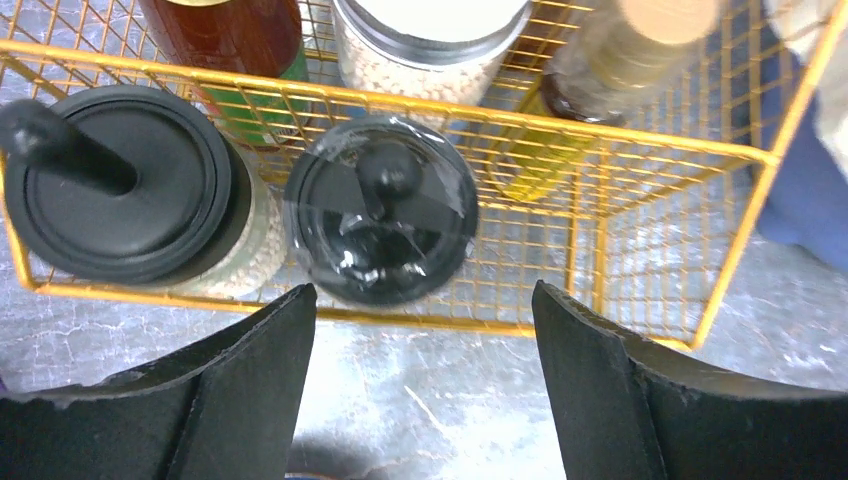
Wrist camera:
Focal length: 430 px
Calling sorted(objects, key=lambda o: o.y) on pixel coordinates with y pointing down, which is last, the black-lidded jar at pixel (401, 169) or the bottle at pixel (231, 35)? Answer: The black-lidded jar
Cutting the print down the middle and keeping only the left piece, would you still have most of the bottle at pixel (231, 35)? Answer: Yes
If a finger tracing straight across the picture must touch the bottle at pixel (231, 35) before the black-lidded jar, does it start from the right or left? Answer: Left
